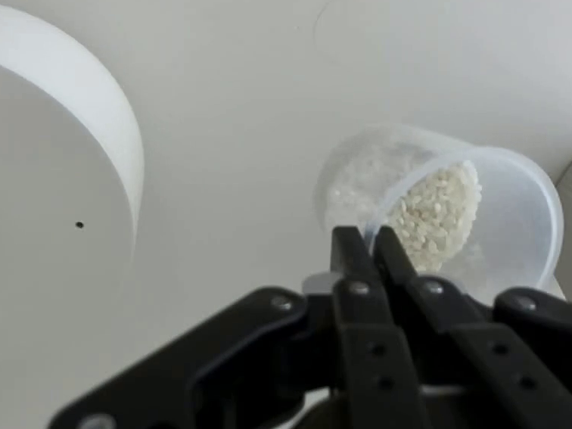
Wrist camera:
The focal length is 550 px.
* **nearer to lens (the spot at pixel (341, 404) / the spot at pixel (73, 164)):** The spot at pixel (341, 404)
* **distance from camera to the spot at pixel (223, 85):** 38.9cm
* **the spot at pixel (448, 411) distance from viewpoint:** 9.3cm
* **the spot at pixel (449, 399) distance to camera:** 9.6cm
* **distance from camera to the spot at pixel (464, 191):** 20.6cm
